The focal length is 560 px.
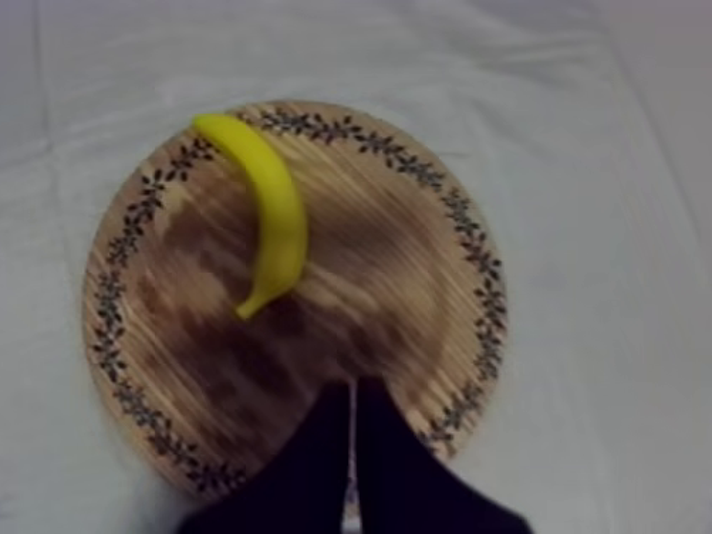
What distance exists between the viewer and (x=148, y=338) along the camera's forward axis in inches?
14.13

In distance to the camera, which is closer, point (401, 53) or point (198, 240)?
point (198, 240)

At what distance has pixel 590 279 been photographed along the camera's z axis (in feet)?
1.416

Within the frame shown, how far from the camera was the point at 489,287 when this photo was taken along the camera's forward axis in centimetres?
40.4

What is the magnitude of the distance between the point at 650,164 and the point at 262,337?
384 millimetres

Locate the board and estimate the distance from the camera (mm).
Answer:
[422,270], 404 mm

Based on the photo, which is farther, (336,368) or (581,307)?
(581,307)

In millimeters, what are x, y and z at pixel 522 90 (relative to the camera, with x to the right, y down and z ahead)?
(145, -156, 454)

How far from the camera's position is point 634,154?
46.4cm

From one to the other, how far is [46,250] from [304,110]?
0.221m

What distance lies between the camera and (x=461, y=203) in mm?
411

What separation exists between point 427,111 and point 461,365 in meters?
0.203

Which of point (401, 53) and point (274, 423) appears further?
point (401, 53)

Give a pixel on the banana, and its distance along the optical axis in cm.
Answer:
(270, 213), 36.2 cm

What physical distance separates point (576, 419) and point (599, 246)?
0.147 meters

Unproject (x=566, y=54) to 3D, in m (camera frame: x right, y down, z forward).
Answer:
(0.199, -0.203, 0.471)

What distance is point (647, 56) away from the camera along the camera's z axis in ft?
1.614

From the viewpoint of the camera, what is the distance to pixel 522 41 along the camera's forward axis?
46.4 centimetres

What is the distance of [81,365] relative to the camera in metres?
0.350
